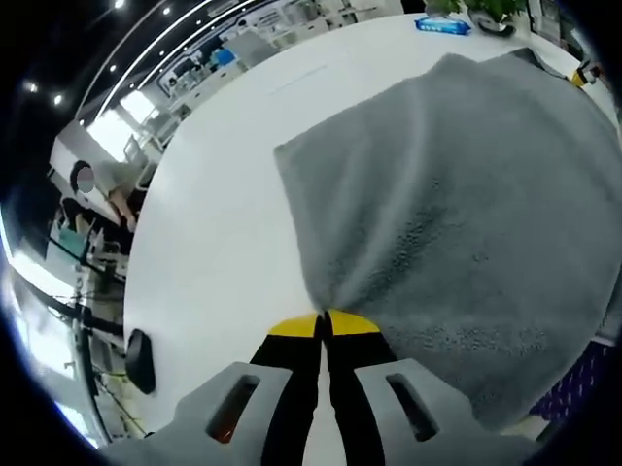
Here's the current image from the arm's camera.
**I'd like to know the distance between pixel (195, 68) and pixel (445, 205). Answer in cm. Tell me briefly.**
~580.1 centimetres

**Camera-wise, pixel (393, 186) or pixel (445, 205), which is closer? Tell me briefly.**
Should be pixel (445, 205).

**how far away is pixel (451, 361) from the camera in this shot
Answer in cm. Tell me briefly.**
The camera is 7.8 centimetres from pixel (451, 361).

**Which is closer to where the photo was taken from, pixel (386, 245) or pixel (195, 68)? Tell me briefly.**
That's pixel (386, 245).

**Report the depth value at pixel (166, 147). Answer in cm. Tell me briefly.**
Roughly 201.6 centimetres from the viewpoint.

